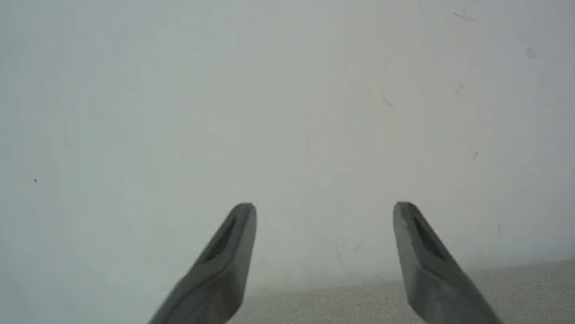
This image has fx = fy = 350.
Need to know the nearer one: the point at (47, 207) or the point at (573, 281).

point at (573, 281)

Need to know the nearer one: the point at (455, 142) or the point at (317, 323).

point at (317, 323)

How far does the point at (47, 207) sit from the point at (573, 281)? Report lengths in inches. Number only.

32.5

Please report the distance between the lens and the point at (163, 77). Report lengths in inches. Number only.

22.2

